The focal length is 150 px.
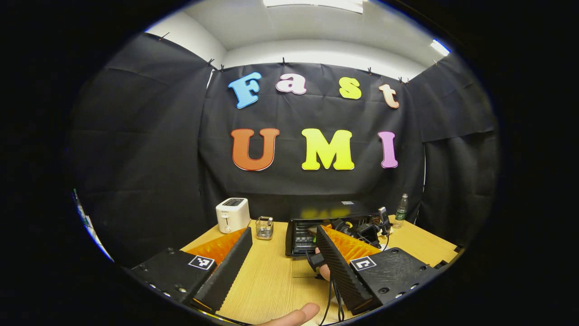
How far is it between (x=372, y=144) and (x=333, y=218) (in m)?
0.68

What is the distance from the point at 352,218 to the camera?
403mm

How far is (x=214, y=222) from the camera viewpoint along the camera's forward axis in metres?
0.84

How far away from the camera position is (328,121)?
2.800ft

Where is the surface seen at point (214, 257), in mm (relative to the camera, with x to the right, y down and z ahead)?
(-57, 81, 79)

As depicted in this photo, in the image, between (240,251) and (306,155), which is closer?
(240,251)

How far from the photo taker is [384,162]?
0.80 metres

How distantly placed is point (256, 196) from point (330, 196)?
440mm

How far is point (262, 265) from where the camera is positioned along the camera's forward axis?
0.37 metres

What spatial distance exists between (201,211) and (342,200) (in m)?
0.92

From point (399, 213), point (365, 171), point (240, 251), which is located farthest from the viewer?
point (365, 171)

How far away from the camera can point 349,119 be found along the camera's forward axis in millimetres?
856

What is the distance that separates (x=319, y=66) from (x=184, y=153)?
1.20 metres

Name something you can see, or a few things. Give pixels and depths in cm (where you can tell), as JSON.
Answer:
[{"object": "white toaster", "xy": [232, 215], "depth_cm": 54.3}, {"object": "wooden table", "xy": [271, 280]}, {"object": "small clear holder", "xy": [265, 227]}, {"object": "bottle", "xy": [401, 211], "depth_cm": 51.7}, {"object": "electric oven", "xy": [316, 228]}]

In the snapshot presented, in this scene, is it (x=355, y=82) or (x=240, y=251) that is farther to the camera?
(x=355, y=82)

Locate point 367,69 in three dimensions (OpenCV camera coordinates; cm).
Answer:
(74.6, -101.2, 88.6)

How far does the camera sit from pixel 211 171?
0.83 meters

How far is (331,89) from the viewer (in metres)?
0.86
